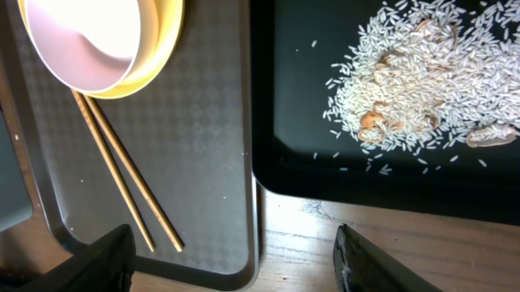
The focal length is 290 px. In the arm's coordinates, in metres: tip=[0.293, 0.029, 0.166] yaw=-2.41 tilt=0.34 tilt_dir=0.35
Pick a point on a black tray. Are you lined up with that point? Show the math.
Black tray: at (303, 13)
Spot straight below the gripper: (294, 127)
Error right in the picture ≈ 0.001 m
Error up in the picture ≈ 0.091 m
Picture right, in the arm's axes = (cos(yaw), sin(yaw)) = (cos(-2.41), sin(-2.41)) = (-0.744, -0.668)
Picture up, in the arm's axes = (-sin(yaw), cos(yaw)) = (0.668, -0.744)
Move = error right * picture right + error up * picture up = 0.001 * (-0.744, -0.668) + 0.091 * (0.668, -0.744) = (0.060, -0.068) m
New position = tip + move = (0.293, 0.029) + (0.060, -0.068) = (0.353, -0.039) m
Distance to move = sqrt(0.060^2 + (-0.068)^2) = 0.091 m
Lined up (within 0.02 m)? 0.091 >= 0.02, so no
